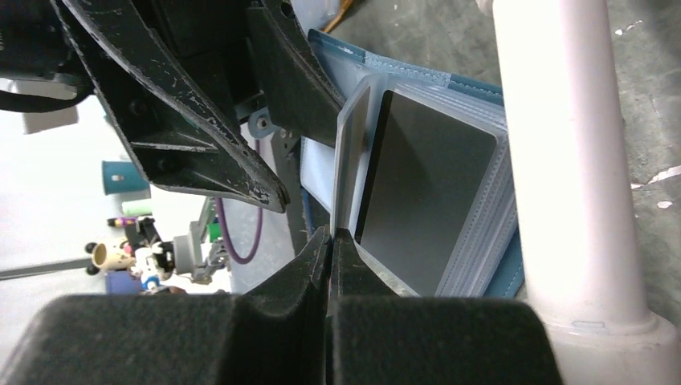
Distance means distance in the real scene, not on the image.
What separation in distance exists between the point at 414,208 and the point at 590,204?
0.079 meters

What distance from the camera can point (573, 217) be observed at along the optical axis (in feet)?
0.261

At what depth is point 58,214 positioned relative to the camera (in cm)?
227.7

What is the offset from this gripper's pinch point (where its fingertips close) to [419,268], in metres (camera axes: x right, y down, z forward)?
(0.039, 0.017, 0.010)

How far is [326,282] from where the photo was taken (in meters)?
0.090

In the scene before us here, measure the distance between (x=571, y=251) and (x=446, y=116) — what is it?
68 millimetres

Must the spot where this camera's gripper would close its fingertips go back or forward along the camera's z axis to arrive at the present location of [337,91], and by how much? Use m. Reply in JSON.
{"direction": "forward", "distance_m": 0.019}

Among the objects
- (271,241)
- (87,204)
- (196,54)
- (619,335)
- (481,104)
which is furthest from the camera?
(87,204)

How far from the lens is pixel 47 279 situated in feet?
7.171

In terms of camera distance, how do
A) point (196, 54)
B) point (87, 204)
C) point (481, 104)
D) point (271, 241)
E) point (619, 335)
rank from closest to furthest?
1. point (619, 335)
2. point (481, 104)
3. point (196, 54)
4. point (271, 241)
5. point (87, 204)

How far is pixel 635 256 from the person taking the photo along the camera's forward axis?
78 mm

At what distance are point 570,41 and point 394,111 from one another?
0.245 ft

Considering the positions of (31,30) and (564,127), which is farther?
(31,30)

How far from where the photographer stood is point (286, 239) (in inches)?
16.04

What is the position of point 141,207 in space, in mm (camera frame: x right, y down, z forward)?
(-1466, 118, 2475)

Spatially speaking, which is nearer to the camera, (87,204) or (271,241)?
(271,241)

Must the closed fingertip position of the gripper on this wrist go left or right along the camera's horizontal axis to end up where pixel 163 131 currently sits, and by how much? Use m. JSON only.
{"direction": "left", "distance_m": 0.079}

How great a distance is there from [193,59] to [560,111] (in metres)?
0.161

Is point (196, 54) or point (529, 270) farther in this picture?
point (196, 54)

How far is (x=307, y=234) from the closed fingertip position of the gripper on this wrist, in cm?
19.8

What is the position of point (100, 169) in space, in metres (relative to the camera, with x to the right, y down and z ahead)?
(-1.741, -0.150, 2.443)

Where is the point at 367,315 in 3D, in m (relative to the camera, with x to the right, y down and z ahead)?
(0.002, 0.011, 0.032)

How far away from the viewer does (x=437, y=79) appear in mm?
136

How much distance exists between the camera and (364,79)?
0.156 metres

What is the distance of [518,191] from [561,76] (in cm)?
3.0

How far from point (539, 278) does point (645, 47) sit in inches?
3.40

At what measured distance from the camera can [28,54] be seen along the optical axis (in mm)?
179
